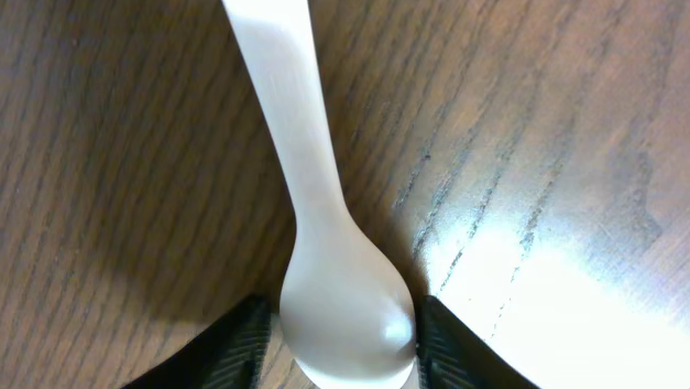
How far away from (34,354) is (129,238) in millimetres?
49

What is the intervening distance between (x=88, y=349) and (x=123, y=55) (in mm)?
82

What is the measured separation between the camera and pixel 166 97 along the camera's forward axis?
0.082m

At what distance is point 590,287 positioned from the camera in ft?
0.306

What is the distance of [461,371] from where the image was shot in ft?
0.212

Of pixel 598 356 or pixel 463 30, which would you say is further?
pixel 598 356

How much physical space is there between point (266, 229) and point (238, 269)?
1.4cm

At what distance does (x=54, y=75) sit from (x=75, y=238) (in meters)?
0.041

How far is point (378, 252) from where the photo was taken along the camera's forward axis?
0.087 metres

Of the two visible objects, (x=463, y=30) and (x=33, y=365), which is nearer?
(x=463, y=30)

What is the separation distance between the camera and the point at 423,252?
0.091m

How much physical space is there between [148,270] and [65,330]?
0.105 feet

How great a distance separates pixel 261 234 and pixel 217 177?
18mm

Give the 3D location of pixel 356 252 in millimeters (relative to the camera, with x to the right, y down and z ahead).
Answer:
(3, 14, 85)

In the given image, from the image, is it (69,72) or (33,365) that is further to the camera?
(33,365)

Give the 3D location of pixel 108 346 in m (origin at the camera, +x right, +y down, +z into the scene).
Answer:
(-0.067, 0.043, 0.100)

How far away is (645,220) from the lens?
0.291 feet

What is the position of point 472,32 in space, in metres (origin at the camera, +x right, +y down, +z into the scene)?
(0.028, -0.035, 0.078)

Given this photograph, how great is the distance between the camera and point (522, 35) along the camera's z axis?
0.078 meters

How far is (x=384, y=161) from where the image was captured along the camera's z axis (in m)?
0.085

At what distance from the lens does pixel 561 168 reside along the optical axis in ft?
0.280
